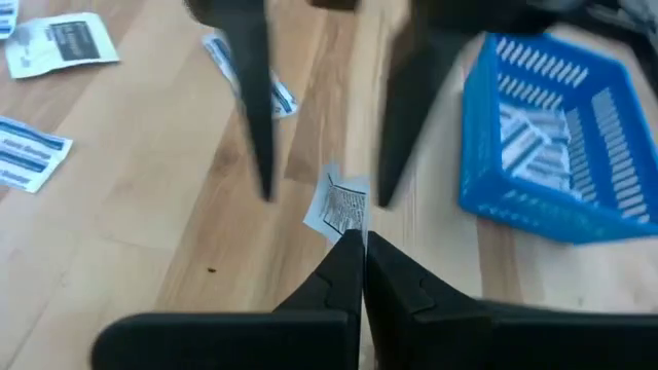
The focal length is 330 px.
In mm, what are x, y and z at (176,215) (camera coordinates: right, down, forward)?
(-83, 16, 181)

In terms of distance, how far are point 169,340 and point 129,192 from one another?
17.3 cm

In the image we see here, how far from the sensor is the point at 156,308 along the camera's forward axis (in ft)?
0.516

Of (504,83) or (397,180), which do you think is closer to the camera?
(397,180)

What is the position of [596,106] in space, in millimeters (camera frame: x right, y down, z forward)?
(210, -62, 260)

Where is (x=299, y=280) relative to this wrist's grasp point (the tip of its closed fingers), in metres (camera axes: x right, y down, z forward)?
(-0.026, 0.032, 0.070)

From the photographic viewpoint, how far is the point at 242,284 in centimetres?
17.1

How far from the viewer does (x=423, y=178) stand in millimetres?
230

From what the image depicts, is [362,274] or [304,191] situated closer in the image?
[362,274]

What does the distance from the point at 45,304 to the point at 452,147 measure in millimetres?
256

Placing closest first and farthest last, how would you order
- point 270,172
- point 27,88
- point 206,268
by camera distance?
point 270,172 → point 206,268 → point 27,88

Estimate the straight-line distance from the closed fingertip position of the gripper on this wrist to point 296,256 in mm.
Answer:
83

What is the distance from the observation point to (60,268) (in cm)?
15.7

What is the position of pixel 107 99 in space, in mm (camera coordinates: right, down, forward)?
(-138, -54, 206)

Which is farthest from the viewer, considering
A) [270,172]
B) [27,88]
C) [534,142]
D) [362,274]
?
[534,142]

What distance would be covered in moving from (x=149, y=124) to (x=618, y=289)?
32.2cm

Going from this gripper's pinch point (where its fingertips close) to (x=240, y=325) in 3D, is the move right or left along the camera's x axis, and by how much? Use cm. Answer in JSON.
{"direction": "left", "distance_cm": 2.0}

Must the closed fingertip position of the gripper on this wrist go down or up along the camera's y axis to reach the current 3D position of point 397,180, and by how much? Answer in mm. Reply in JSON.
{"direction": "up", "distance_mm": 20}

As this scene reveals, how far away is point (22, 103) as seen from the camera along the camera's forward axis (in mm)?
192

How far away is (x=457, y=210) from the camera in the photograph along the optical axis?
223 millimetres

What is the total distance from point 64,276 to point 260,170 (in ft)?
0.411

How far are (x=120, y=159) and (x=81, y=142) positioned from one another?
0.024 m

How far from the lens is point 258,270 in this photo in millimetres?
176

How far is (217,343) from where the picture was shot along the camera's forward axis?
0.035 metres

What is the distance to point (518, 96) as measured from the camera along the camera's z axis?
0.285 m

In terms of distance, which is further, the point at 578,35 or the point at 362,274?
the point at 578,35

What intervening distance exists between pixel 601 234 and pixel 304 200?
178 mm
